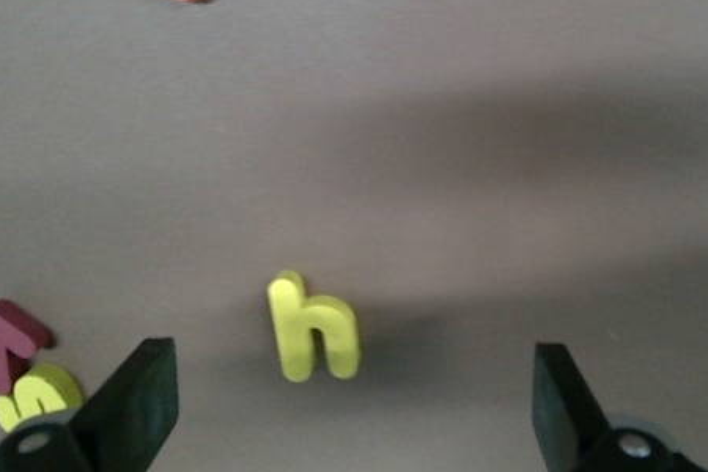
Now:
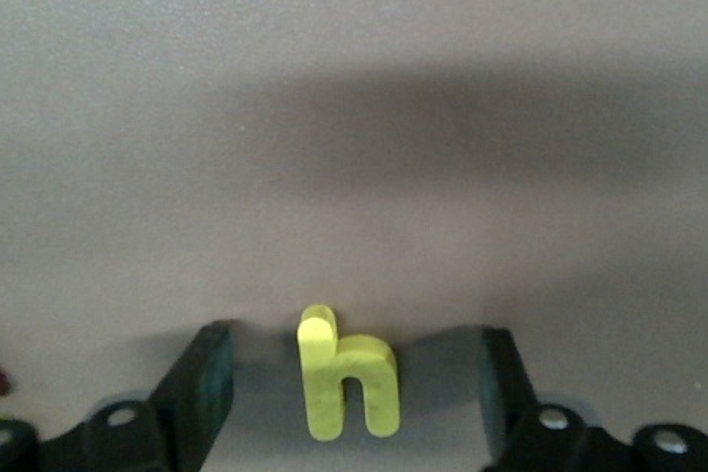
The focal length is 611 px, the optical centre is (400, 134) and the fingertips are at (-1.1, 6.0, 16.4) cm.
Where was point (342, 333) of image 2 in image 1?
[309, 293]
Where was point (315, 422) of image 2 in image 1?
[288, 365]
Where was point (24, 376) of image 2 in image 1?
[65, 333]
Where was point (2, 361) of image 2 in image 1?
[49, 321]
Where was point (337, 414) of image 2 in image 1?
[306, 359]
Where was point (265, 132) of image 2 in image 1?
[238, 132]
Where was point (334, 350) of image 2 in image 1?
[299, 304]
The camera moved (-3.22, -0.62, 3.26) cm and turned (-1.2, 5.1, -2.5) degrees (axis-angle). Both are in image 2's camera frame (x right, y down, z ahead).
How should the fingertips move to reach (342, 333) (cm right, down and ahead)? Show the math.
In image 1: (309, 293)
Lens distortion: small
With the camera's turn undone = (309, 293) rotated by (1.2, -5.1, 2.5) degrees = (246, 277)
Disparity in x = 246 - 342 = -96 px
Pixels from centre = 246 - 400 = -154 px
Depth = (focal length * move right - pixels from centre * move ahead) / disparity = (611 * (-3.22) - (-154) * 3.26) / (-96) = (-1967.42 - (-502.04)) / (-96) = -1465.38 / (-96) = 15.3 cm
Right of the camera = (x - centre x) * depth / focal length = (342 - 400) * 15.3 / 611 = -1.5 cm
Down from the camera = (y - centre y) * depth / focal length = (333 - 134) * 15.3 / 611 = 5.0 cm
From the fingertips = (right, down, depth) - fingertips = (-1.5, 5.0, 15.3) - (-1.1, 6.0, 16.4) = (-0.4, -1.0, -1.1) cm
Would closing now pinch that exact spot? maybe
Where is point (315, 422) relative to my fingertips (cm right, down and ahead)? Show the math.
In image 1: (288, 365)
Lens distortion: small
With the camera's turn undone = (288, 365) rotated by (1.2, -5.1, 2.5) degrees = (222, 349)
Disparity in x = 222 - 315 = -93 px
Pixels from centre = 222 - 400 = -178 px
Depth = (focal length * move right - pixels from centre * move ahead) / disparity = (611 * (-3.22) - (-178) * 3.26) / (-93) = (-1967.42 - (-580.28)) / (-93) = -1387.14 / (-93) = 14.9 cm
Right of the camera = (x - centre x) * depth / focal length = (315 - 400) * 14.9 / 611 = -2.1 cm
Down from the camera = (y - centre y) * depth / focal length = (422 - 134) * 14.9 / 611 = 7.0 cm
From the fingertips = (right, down, depth) - fingertips = (-2.1, 7.0, 14.9) - (-1.1, 6.0, 16.4) = (-1.0, 1.0, -1.5) cm
Would closing now pinch that exact spot? yes
